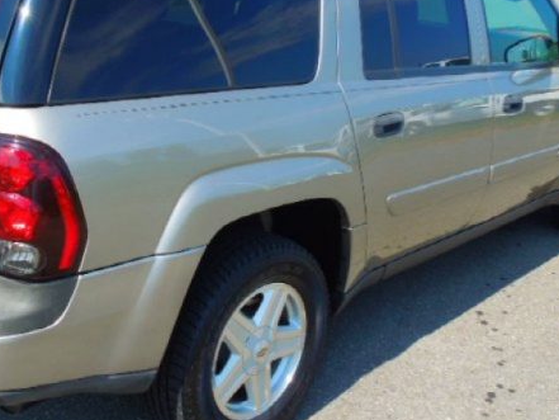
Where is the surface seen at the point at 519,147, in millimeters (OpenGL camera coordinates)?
(1248, 330, -4029)

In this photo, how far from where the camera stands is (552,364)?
11.8ft

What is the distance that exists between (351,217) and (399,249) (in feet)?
1.73

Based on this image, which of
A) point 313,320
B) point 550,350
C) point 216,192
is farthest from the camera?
point 550,350

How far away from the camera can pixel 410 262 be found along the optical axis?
3.52 m

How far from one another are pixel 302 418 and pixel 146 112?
1.53 m

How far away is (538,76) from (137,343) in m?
2.85

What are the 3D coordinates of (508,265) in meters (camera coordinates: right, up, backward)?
(1.40, -0.34, -4.75)

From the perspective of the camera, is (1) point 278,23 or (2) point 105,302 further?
(1) point 278,23

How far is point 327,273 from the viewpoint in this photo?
3110 millimetres

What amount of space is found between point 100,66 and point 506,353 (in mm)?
2494

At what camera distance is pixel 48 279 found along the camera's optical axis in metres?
1.99

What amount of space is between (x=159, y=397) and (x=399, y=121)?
1.47 metres

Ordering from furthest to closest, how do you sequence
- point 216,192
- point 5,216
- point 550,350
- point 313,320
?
point 550,350 → point 313,320 → point 216,192 → point 5,216

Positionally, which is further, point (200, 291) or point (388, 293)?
point (388, 293)

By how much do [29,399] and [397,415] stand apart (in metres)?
1.59

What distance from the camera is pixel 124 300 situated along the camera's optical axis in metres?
2.15

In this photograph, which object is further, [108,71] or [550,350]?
[550,350]

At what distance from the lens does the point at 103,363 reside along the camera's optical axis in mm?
2189

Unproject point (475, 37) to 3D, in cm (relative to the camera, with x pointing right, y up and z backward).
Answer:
(95, 84, -369)

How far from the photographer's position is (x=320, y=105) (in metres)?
2.71

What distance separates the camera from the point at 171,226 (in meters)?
2.20

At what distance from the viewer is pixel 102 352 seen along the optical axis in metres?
2.17
